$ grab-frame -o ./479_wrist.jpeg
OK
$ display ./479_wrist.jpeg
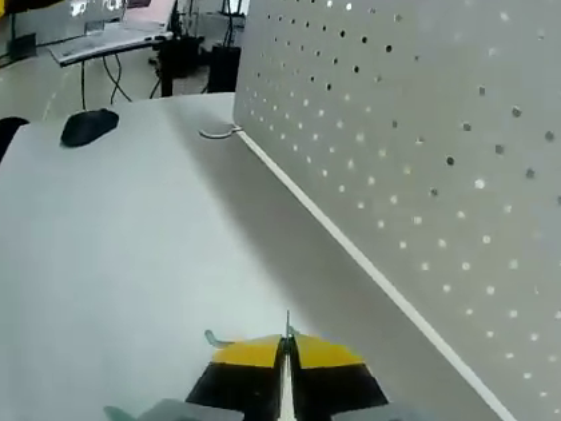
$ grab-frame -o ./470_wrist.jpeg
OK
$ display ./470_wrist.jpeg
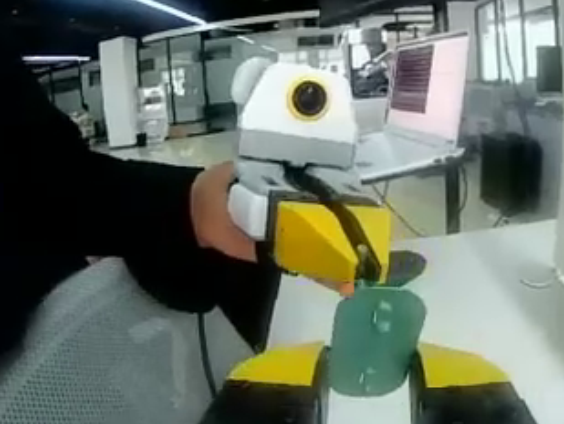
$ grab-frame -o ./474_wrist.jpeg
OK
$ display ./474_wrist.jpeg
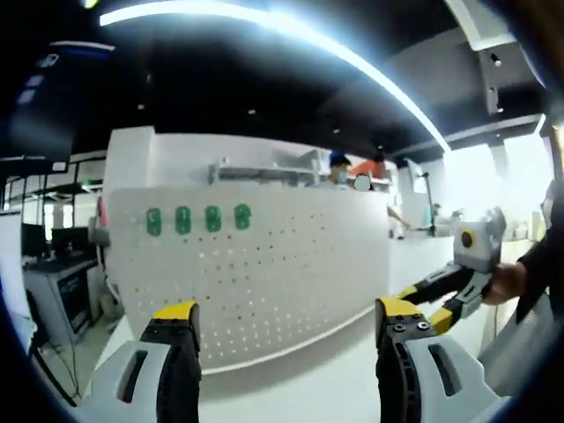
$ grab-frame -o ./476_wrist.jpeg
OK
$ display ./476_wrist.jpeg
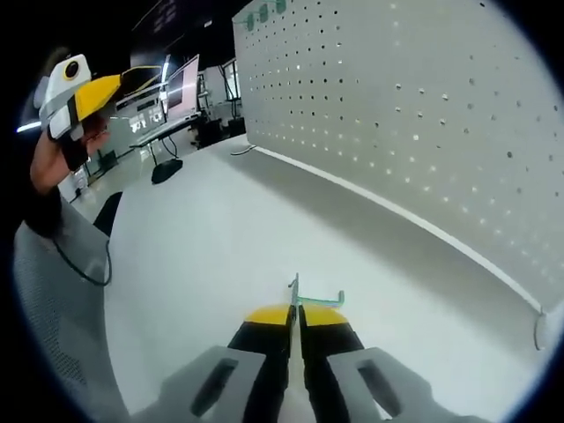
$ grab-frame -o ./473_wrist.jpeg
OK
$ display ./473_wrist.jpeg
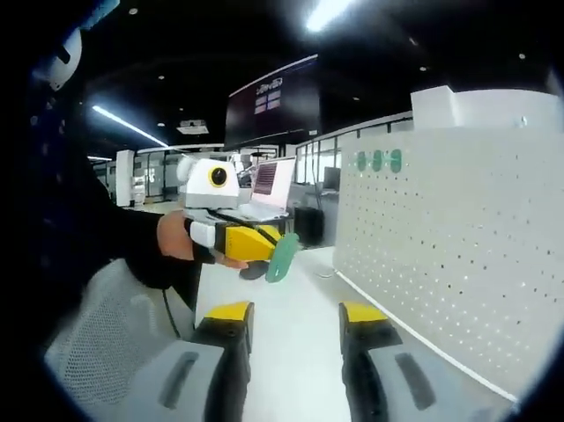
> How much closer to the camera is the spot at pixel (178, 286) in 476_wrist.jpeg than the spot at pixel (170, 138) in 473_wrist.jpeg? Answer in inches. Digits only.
164.1
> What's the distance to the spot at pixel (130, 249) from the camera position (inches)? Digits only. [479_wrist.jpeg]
8.6
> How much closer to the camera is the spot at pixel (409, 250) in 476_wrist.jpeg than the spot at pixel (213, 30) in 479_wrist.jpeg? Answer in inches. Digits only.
151.7
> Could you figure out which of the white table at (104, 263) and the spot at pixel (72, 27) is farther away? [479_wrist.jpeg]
spot at pixel (72, 27)
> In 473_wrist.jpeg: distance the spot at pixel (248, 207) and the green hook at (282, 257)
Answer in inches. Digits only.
31.6
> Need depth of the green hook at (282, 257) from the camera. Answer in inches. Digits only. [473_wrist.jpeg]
5.4
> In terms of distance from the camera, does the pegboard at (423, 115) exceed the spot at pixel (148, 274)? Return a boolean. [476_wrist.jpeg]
False
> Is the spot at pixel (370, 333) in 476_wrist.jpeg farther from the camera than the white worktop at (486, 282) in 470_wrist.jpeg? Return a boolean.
False
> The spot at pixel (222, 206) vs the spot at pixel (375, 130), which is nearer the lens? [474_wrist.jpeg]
spot at pixel (222, 206)
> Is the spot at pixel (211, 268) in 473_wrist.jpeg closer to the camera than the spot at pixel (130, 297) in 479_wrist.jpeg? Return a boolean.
False
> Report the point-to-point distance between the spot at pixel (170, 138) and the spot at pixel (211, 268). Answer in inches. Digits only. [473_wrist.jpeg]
223.8
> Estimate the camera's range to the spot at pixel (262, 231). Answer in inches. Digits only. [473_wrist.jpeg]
6.6
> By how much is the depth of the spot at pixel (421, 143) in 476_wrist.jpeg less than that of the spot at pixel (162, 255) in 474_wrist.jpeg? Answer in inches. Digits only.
4.1
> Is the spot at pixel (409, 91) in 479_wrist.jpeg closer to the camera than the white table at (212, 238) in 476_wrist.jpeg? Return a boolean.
True
